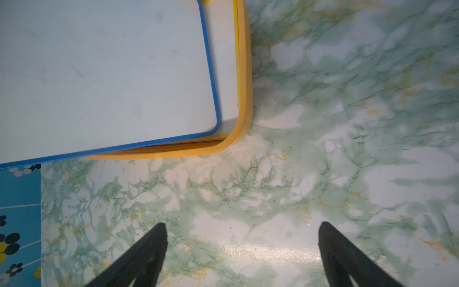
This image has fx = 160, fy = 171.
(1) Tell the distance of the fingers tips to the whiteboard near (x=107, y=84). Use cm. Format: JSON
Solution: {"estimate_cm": 21.0}
